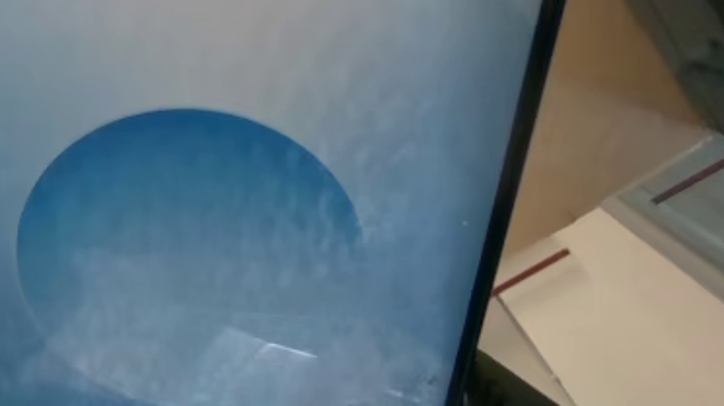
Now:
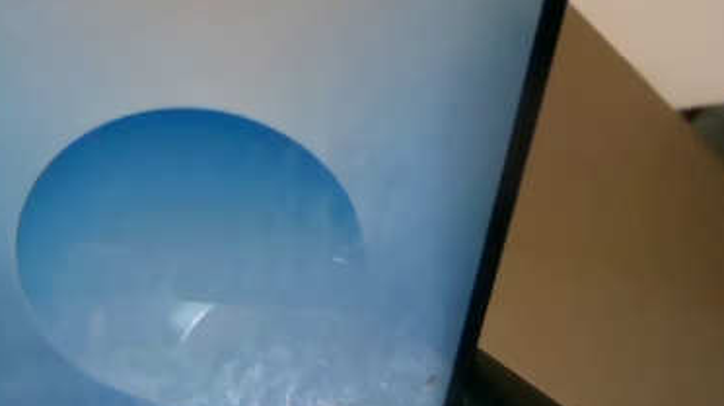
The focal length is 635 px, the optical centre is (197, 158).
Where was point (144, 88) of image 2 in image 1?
moved
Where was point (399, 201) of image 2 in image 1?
moved
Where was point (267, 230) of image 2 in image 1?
moved
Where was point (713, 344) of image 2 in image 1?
[552, 107]
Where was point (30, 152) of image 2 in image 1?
moved
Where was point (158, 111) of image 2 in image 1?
moved
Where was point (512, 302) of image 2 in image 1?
hidden
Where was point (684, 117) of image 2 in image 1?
out of view
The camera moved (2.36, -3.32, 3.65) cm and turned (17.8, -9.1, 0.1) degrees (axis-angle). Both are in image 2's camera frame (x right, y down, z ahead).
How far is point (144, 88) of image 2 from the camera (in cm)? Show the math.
Same point in image 1: it moved, so can't triangulate
Estimated depth ≈ 6.7 cm
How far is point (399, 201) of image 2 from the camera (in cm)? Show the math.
Same point in image 1: it moved, so can't triangulate
Estimated depth ≈ 7.1 cm
